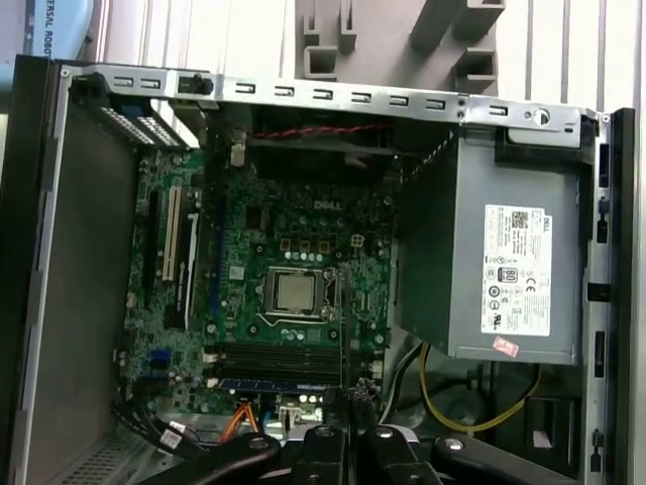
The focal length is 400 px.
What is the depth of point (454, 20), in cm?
39.4
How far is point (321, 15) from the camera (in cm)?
39.9
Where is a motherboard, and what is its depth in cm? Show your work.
Location: (260, 275)
Edges: (130, 270), (393, 299)
Size in pixels = sqrt((393 - 130)**2 + (299 - 270)**2) = 265 px
Physical size ~ 25.0 cm
Depth = focal length * physical size / size in pixels = 400 * 25.0 / 265 = 37.7 cm
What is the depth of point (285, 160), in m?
0.277
